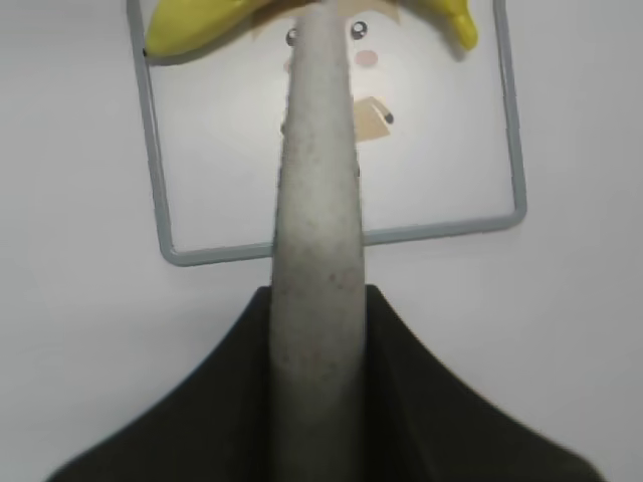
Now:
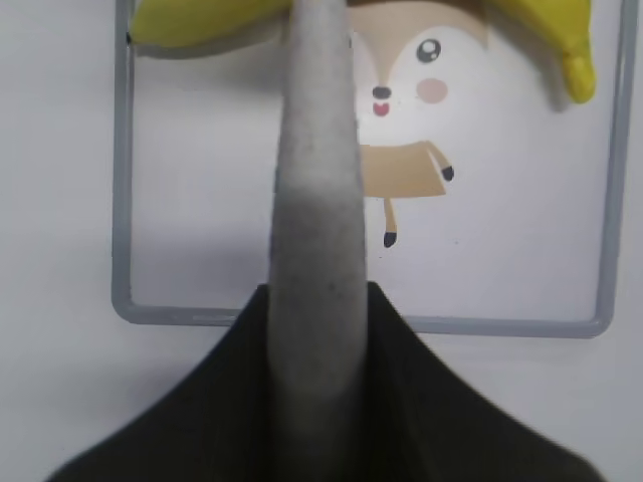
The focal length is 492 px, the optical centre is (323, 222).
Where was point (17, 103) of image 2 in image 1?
[68, 117]
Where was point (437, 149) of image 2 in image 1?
[378, 101]
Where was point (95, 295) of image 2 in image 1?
[145, 250]
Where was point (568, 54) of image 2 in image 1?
[453, 14]
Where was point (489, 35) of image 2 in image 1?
[399, 12]
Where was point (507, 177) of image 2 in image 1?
[432, 111]
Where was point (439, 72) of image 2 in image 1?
[369, 45]
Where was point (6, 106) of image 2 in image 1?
[60, 120]
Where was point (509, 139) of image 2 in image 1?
[428, 84]
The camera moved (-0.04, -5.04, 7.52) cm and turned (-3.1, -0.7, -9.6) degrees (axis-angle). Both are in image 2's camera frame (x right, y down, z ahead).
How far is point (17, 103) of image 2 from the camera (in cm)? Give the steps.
Same point in image 1: (68, 117)
Lens distortion: small
Without the rotation = (68, 117) rotated by (3.1, 0.7, 9.6) degrees = (95, 48)
Disparity in x = 95 − 17 = 78 px
Pixels from centre = 95 − 323 = -228 px
Depth = (focal length × move right − pixels from centre × move ahead) / disparity = (492 × (-0.04) − (-228) × 7.52) / 78 = (-19.68 − (-1714.56)) / 78 = 1694.88 / 78 = 21.7 cm
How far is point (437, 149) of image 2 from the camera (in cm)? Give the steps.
Same point in image 1: (378, 101)
Lens distortion: small
Without the rotation = (378, 101) rotated by (3.1, 0.7, 9.6) degrees = (407, 84)
Disparity in y = 84 − 149 = -65 px
Pixels from centre = 84 − 222 = -138 px
Depth = (focal length × move down − pixels from centre × move ahead) / disparity = (492 × (-5.04) − (-138) × 7.52) / (-65) = (-2479.68 − (-1037.76)) / (-65) = -1441.92 / (-65) = 22.2 cm
